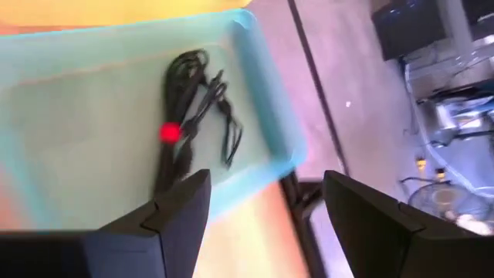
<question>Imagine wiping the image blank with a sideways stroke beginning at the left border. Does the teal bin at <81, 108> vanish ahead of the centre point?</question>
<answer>Yes.</answer>
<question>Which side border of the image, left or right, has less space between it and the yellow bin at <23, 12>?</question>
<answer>Left.</answer>
